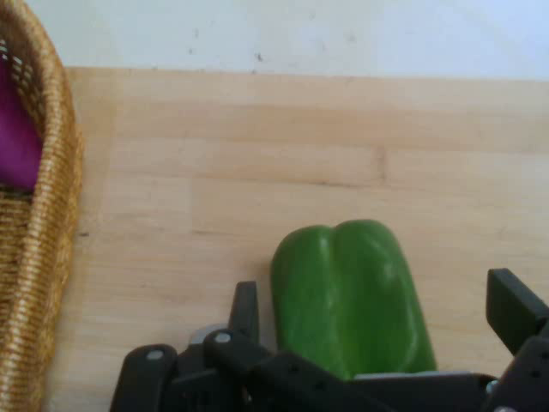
What's the z-distance of the surface at (447, 142) from the camera in centimeters? Round it.
=> 30cm
What's the z-distance of the surface at (3, 206) from the camera in centimeters? Round it.
=> 29cm
What's the z-distance of the surface at (413, 74) from the camera in centimeters? Round it.
=> 31cm
What's the z-distance of the surface at (192, 22) from the camera in centimeters? Round it.
=> 34cm
